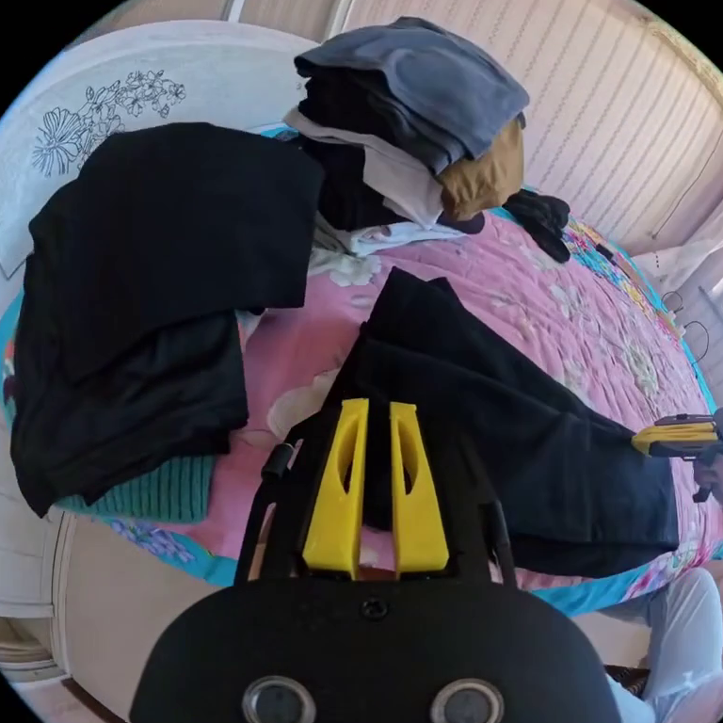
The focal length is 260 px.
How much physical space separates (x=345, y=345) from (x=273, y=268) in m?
0.095

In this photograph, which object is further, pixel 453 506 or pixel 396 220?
pixel 396 220

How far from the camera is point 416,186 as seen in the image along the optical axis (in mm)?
254

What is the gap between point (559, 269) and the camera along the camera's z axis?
21.57 inches

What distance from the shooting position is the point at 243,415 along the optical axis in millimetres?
172

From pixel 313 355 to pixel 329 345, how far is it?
1.9 centimetres

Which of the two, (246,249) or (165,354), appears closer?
(165,354)

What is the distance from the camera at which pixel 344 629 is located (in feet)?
0.113

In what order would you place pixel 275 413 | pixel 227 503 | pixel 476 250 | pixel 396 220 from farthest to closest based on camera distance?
pixel 476 250, pixel 396 220, pixel 275 413, pixel 227 503

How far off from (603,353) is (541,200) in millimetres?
707

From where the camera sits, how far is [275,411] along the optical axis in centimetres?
20.6

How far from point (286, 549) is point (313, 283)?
281mm

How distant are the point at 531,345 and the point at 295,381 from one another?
0.307m

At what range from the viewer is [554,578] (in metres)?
0.162

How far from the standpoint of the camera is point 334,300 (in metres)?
0.285

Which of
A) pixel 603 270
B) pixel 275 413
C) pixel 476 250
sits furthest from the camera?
pixel 603 270

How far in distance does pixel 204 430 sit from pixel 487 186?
0.346 meters

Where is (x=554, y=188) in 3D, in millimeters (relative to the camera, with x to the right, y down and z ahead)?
(1280, -1262, 1323)

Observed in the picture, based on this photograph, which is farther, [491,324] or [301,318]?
[491,324]

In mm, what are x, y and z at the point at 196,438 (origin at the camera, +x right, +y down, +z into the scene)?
(-108, 46, 149)

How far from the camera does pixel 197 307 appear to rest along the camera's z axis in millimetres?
141

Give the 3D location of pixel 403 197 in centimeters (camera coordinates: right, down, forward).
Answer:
(4.3, -18.5, 26.6)

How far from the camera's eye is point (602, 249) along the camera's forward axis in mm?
880
